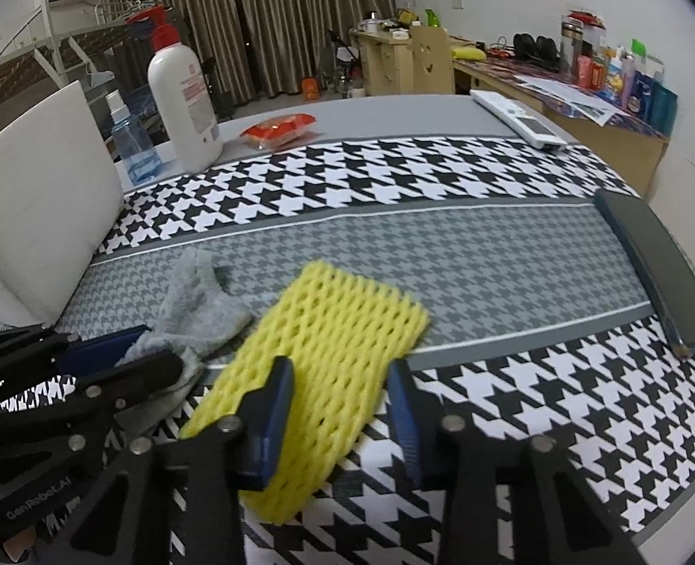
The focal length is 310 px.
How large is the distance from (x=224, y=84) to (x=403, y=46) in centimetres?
257.5

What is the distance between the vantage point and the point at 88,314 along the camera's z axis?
17.0 cm

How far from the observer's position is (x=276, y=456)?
76 mm

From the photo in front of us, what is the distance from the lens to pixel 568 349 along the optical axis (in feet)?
0.40

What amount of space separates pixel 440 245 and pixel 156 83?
283 millimetres

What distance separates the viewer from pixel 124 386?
0.10m

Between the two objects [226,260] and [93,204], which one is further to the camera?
[93,204]

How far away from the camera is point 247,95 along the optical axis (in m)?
2.98

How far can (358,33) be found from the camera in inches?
75.32

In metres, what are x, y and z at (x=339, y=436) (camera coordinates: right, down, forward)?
(-0.003, 0.058, 0.106)

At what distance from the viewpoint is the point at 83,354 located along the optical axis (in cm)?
10.3

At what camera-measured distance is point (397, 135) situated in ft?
0.94

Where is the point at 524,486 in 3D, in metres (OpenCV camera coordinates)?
(0.046, 0.052, 0.056)

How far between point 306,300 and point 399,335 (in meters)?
0.05

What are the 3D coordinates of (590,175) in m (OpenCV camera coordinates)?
(0.253, -0.112, 0.228)

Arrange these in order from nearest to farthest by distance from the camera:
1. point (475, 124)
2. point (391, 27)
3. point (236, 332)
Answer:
point (236, 332) → point (475, 124) → point (391, 27)

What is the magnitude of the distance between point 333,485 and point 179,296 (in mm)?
121

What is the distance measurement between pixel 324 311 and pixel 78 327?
0.20m

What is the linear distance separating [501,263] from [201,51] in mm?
3876

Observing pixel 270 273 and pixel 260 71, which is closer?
pixel 270 273

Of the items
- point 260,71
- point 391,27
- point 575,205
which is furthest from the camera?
point 260,71

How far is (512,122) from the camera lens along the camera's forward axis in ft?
0.91

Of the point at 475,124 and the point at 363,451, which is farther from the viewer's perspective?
the point at 475,124
